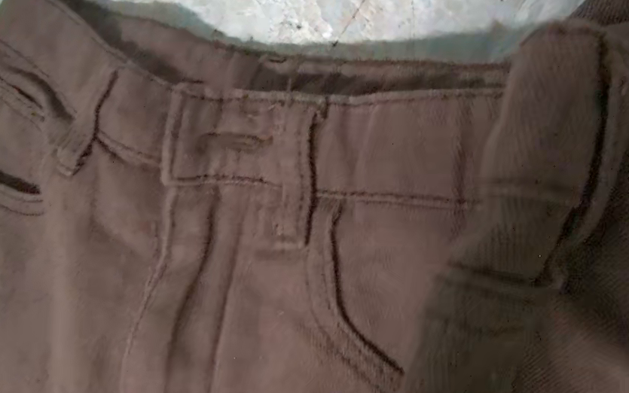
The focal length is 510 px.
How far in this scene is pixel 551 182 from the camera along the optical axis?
0.314 feet

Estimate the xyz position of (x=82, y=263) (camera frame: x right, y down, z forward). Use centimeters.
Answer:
(-9.4, 2.7, 23.2)

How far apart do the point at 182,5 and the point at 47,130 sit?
0.084 meters

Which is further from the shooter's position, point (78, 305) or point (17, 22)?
point (17, 22)

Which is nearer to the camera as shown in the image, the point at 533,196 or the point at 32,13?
the point at 533,196

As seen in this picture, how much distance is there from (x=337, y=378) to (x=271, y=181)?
0.234ft

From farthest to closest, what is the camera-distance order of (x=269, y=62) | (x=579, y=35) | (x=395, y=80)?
(x=269, y=62) → (x=395, y=80) → (x=579, y=35)

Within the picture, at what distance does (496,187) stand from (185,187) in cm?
14.0

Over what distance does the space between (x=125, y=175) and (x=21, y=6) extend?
0.117 m

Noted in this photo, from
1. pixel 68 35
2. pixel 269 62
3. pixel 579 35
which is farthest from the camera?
pixel 68 35

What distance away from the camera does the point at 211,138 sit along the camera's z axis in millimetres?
209

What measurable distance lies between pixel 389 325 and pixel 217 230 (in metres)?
0.077

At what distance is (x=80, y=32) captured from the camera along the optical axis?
10.20 inches

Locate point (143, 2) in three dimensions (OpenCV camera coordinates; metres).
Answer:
(-0.080, -0.088, 0.267)

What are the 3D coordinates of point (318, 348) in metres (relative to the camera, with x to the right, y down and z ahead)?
(0.003, 0.051, 0.181)

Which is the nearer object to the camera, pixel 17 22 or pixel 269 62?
pixel 269 62

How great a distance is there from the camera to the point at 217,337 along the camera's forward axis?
0.201 meters

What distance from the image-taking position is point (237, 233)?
201 millimetres

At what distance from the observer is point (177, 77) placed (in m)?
0.231

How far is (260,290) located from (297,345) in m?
0.024

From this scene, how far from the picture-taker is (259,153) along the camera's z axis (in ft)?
0.655

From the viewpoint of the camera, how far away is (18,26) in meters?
0.283

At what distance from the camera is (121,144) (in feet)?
0.759
